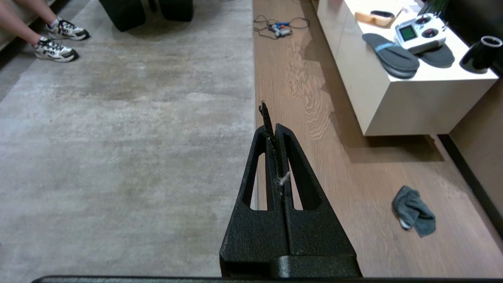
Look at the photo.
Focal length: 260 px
the cloth at column 416, row 216 est. width: 11.3 cm
the cloth at column 416, row 216 ↔ the baseboard at column 470, row 178 distance: 33.4 cm
